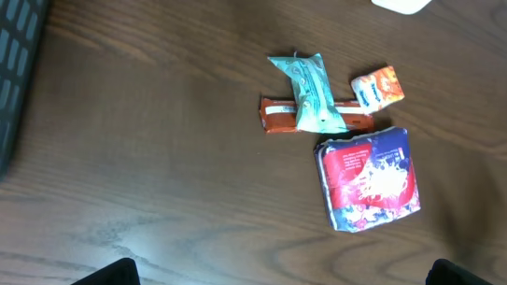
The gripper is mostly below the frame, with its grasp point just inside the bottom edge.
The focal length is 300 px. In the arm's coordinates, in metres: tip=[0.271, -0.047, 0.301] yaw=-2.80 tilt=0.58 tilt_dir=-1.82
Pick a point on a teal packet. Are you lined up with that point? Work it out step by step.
Teal packet: pixel (320, 120)
Where the gripper would land: (196, 198)
Error right in the image ≈ 0.144 m
Error up in the image ≈ 0.100 m
Image right, in the arm's axes = (cos(yaw), sin(yaw)) = (cos(-2.80), sin(-2.80)) = (-0.942, -0.335)
Image up, in the arm's axes = (-sin(yaw), cos(yaw)) = (0.335, -0.942)
Move = error right · image right + error up · image up = 0.144 · (-0.942, -0.335) + 0.100 · (0.335, -0.942) = (-0.102, -0.142) m
New position = tip + move = (0.271, -0.047) + (-0.102, -0.142) = (0.169, -0.189) m
Distance to move = √((-0.102)² + (-0.142)²) = 0.175 m
Lined up (within 0.02 m)? 0.175 ≥ 0.02, so no
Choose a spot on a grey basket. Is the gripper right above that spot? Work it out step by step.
Grey basket: pixel (11, 18)
Where the gripper would land: (196, 198)
Error right in the image ≈ -0.162 m
Error up in the image ≈ 0.164 m
Image right, in the arm's axes = (cos(yaw), sin(yaw)) = (cos(-2.80), sin(-2.80)) = (-0.942, -0.335)
Image up, in the arm's axes = (-sin(yaw), cos(yaw)) = (0.335, -0.942)
Move = error right · image right + error up · image up = -0.162 · (-0.942, -0.335) + 0.164 · (0.335, -0.942) = (0.208, -0.100) m
New position = tip + move = (0.271, -0.047) + (0.208, -0.100) = (0.479, -0.147) m
Distance to move = √(0.208² + (-0.100)²) = 0.231 m
Lined up (within 0.02 m)? 0.231 ≥ 0.02, so no
